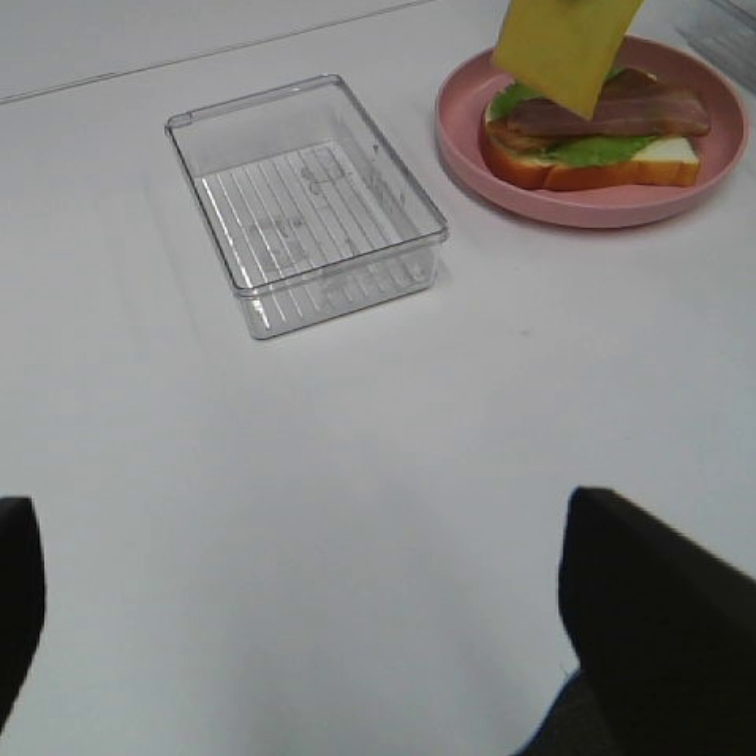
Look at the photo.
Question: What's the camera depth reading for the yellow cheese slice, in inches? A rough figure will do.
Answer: ~19 inches

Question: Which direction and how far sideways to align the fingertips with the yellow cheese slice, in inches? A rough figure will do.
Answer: Right by 6 inches

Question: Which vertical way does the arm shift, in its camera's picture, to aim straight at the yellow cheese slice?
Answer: Up

